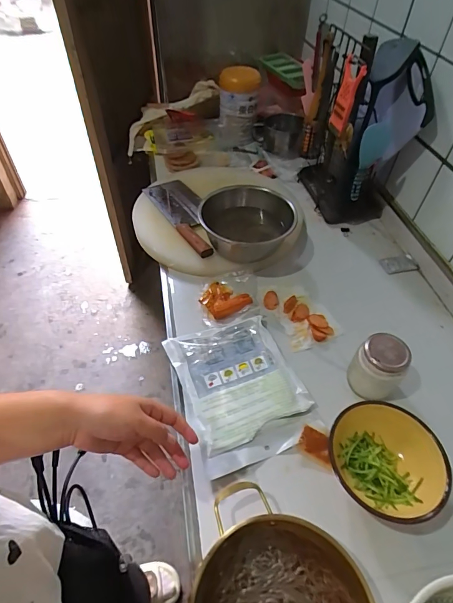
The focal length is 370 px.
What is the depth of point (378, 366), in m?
0.612
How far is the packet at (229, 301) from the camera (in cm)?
80.9
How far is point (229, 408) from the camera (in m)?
0.660
